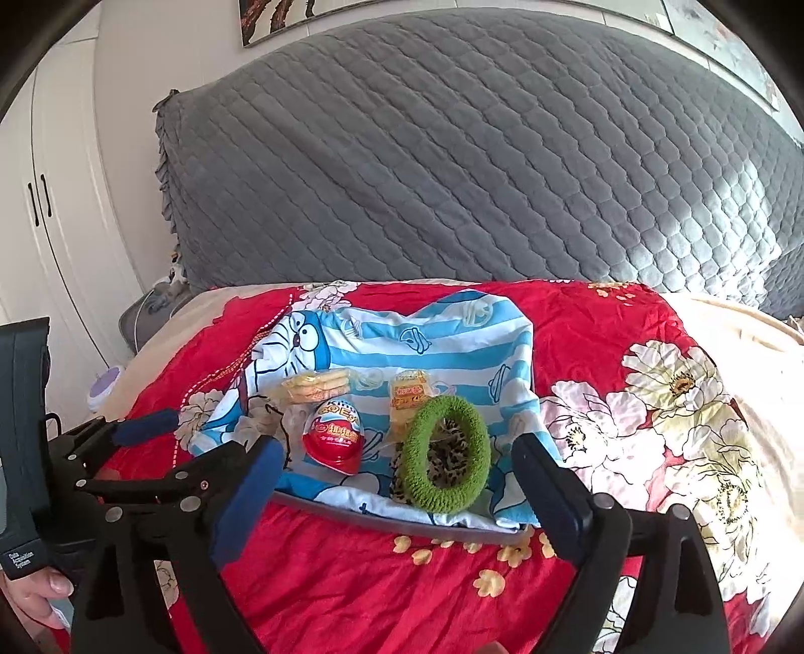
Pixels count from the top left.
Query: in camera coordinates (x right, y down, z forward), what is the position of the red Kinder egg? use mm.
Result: (-54, 66, 243)
